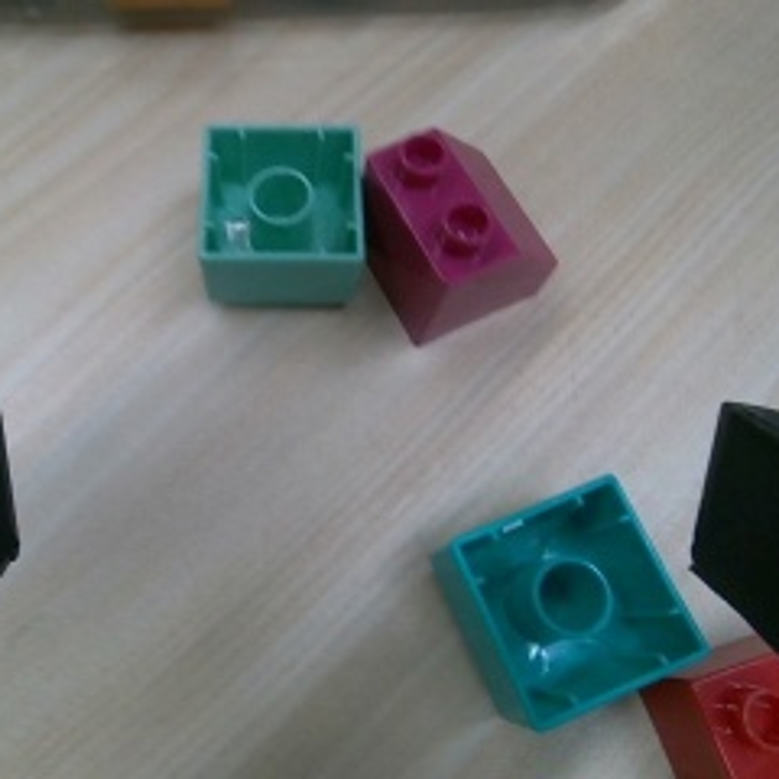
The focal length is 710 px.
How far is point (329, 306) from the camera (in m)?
0.157
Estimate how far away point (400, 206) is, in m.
0.132
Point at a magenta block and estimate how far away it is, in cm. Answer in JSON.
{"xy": [462, 261], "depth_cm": 12.8}
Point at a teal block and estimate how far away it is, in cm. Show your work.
Location: (280, 251)
Edge pixels: (280, 128), (280, 303)
Apparent span = 303 - 128 = 175 px
Real span ≈ 3.6 cm
Depth = focal length · real span / apparent span = 710 · 3.6 / 175 = 14.6 cm
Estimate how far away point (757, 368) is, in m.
0.152
